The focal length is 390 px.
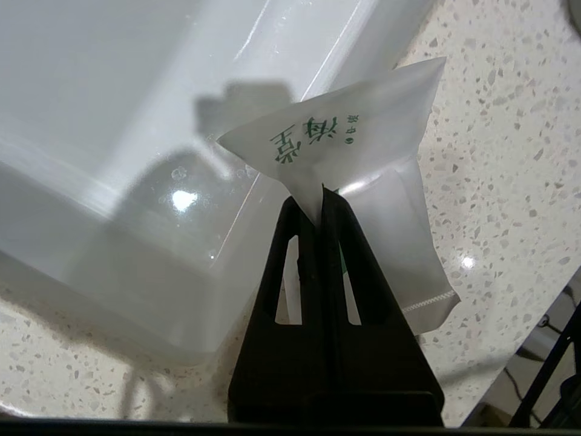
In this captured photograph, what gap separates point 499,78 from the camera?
16.9cm

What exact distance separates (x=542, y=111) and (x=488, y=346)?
0.112 meters

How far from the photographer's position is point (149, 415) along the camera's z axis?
18.7 cm

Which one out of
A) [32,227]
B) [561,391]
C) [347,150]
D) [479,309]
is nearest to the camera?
[347,150]

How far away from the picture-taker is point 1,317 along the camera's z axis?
174 millimetres

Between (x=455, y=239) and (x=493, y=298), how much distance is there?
0.036 metres

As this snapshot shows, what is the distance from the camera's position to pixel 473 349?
0.634 feet

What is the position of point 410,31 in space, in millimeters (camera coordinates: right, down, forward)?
(48, -75, 161)

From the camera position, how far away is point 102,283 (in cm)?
21.5

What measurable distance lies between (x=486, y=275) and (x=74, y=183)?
0.807ft

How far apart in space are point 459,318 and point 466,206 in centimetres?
5.4

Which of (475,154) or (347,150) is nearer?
(347,150)

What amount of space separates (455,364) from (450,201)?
3.18 inches

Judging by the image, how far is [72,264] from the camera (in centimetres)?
21.4

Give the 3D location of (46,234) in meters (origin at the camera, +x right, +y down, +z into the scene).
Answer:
(-0.139, 0.009, 0.221)

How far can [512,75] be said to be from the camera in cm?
16.9

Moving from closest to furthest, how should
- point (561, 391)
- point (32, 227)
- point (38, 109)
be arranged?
1. point (32, 227)
2. point (38, 109)
3. point (561, 391)

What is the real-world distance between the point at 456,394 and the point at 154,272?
0.182m

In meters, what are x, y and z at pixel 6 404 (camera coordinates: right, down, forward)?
(-0.135, 0.088, 0.182)

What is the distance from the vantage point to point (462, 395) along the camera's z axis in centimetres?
19.9

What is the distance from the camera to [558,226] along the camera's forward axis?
0.185 m

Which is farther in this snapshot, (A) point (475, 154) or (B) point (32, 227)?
(B) point (32, 227)

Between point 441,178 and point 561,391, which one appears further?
point 561,391
